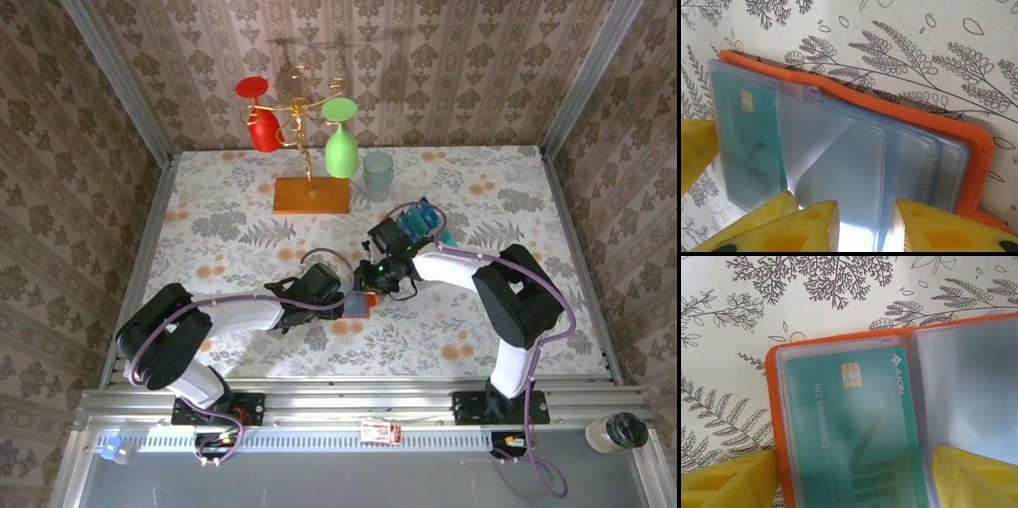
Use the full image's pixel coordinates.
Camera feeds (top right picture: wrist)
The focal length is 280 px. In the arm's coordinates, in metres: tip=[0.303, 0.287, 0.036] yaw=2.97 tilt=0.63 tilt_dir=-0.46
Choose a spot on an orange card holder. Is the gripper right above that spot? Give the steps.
Orange card holder: pixel (973, 144)
Spot straight below the gripper: (884, 195)
Error right in the image ~ 0.027 m
Error up in the image ~ 0.024 m
Image right, in the arm's axes = (cos(yaw), sin(yaw)) = (cos(2.97), sin(2.97)) = (-0.985, 0.171)
Image up, in the arm's axes = (-sin(yaw), cos(yaw)) = (-0.171, -0.985)
Move = error right * image right + error up * image up = 0.027 * (-0.985, 0.171) + 0.024 * (-0.171, -0.985) = (-0.031, -0.019) m
Target = tip + move = (0.303, 0.287) + (-0.031, -0.019) = (0.272, 0.268) m
Distance to move = sqrt((-0.031)**2 + (-0.019)**2) = 0.036 m
Lined up (within 0.02 m)? 0.036 >= 0.02, so no
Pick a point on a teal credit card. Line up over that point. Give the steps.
Teal credit card: pixel (750, 129)
Spot straight below the gripper: (884, 195)
Error right in the image ~ -0.077 m
Error up in the image ~ 0.012 m
Image right, in the arm's axes = (cos(yaw), sin(yaw)) = (cos(2.97), sin(2.97)) = (-0.985, 0.171)
Image up, in the arm's axes = (-sin(yaw), cos(yaw)) = (-0.171, -0.985)
Move = error right * image right + error up * image up = -0.077 * (-0.985, 0.171) + 0.012 * (-0.171, -0.985) = (0.074, -0.025) m
Target = tip + move = (0.303, 0.287) + (0.074, -0.025) = (0.377, 0.262) m
Distance to move = sqrt(0.074**2 + (-0.025)**2) = 0.078 m
Lined up to begin with (within 0.02 m)? 0.078 >= 0.02, so no
